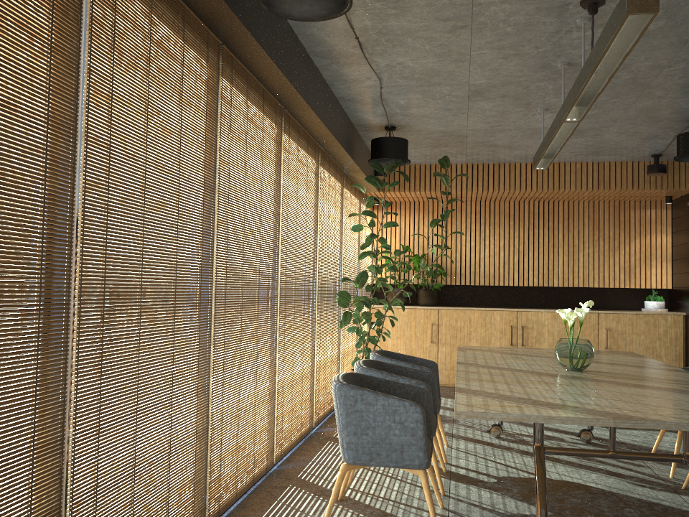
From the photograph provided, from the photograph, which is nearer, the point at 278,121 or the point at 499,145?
the point at 278,121

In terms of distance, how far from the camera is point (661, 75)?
5698 millimetres

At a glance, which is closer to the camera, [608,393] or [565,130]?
[608,393]

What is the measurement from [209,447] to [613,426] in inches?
92.4

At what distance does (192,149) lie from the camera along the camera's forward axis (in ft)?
12.0

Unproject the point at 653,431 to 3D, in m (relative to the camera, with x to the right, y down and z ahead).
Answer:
(3.46, 1.94, 7.09)

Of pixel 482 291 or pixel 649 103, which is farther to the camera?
pixel 482 291

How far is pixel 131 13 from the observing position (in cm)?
297

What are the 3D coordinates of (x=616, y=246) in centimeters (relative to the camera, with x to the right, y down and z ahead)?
(446, -19, 1040)

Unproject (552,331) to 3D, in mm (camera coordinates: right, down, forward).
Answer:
(3262, 1139, 9932)

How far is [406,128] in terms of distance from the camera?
773 cm

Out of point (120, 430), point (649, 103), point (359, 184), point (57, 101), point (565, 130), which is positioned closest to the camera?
point (57, 101)

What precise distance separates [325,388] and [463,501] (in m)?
2.96

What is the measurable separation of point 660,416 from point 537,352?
323 cm

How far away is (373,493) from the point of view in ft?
15.6

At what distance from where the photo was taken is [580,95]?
4378 millimetres

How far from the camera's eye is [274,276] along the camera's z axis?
5286mm

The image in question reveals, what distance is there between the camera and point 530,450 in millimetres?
6147

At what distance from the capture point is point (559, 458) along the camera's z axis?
5872mm

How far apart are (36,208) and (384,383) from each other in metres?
2.85

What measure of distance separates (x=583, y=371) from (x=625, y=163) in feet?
18.2

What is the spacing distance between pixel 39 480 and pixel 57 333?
1.76 feet

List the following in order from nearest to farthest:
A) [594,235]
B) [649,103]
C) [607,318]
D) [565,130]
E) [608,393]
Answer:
[608,393] < [565,130] < [649,103] < [607,318] < [594,235]
